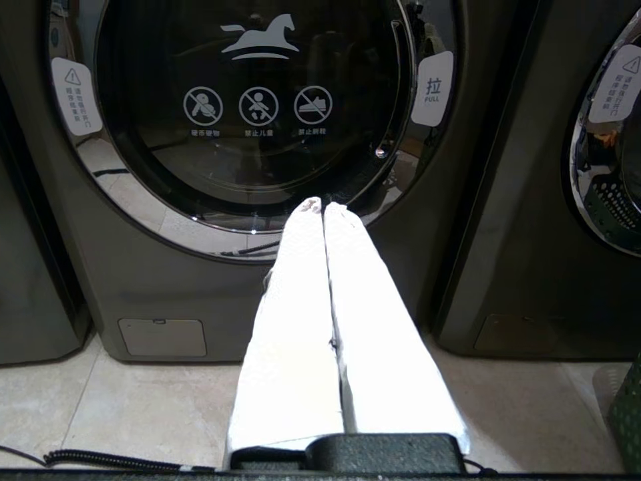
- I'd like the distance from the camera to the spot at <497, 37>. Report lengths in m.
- Approx. 0.585 m.
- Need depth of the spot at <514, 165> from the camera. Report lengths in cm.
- Approx. 68.8 cm.
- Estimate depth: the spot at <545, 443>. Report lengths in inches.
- Approx. 32.3 in.
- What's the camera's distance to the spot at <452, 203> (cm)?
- Approx. 73.6 cm.
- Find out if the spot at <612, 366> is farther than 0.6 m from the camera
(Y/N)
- Y.
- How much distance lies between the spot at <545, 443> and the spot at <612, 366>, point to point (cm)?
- Approx. 27.2 cm.
